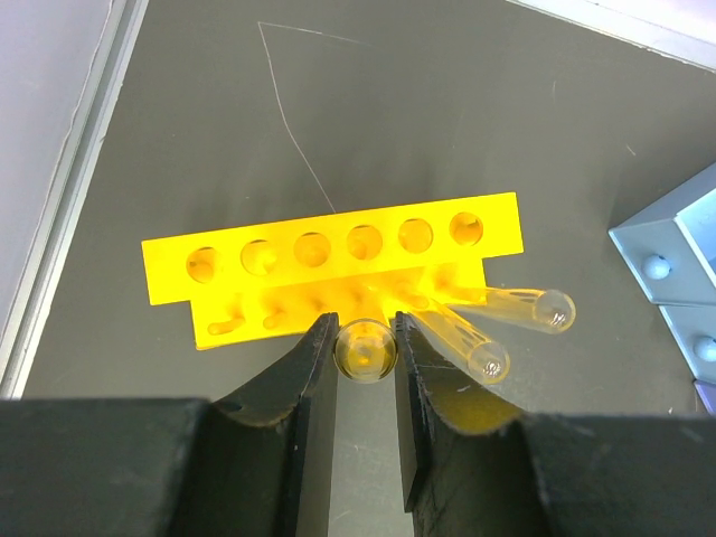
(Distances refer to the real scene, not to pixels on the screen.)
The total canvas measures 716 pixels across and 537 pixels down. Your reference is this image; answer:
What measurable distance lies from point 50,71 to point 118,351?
222 millimetres

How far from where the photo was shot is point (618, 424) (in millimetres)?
33

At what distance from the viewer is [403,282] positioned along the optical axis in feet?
1.123

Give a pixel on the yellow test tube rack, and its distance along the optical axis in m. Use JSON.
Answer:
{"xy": [335, 241], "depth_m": 0.265}

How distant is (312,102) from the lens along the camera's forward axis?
14.04 inches

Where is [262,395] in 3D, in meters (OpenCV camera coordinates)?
(-0.019, 0.023, 0.080)

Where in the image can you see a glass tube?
(366, 348)

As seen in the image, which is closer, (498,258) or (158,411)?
(158,411)

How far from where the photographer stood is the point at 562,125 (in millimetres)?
373

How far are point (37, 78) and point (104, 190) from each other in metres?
0.091

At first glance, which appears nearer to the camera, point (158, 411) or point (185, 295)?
point (158, 411)

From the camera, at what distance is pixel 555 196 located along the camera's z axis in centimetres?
37.0

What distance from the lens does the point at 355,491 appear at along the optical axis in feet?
1.147

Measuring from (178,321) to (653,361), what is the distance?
398 mm

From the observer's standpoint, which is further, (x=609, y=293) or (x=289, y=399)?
(x=609, y=293)

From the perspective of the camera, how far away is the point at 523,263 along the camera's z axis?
1.201 ft

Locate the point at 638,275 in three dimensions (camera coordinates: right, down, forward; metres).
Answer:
(0.235, 0.006, 0.370)

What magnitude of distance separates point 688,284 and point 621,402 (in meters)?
0.114

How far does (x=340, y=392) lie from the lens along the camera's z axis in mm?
352
